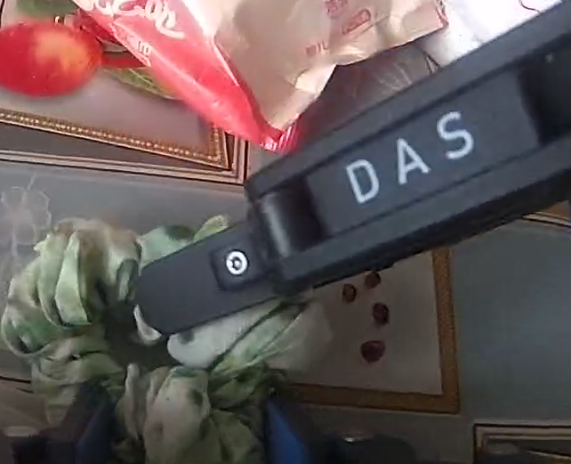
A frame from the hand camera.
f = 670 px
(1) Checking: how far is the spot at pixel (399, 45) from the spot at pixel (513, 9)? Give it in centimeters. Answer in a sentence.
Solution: Taking depth into account, the spot at pixel (399, 45) and the spot at pixel (513, 9) are 4.9cm apart.
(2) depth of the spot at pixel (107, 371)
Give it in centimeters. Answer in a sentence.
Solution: Measured from the camera, the spot at pixel (107, 371) is 14.3cm away.
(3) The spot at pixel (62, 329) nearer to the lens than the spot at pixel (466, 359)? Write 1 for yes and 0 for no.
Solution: 1
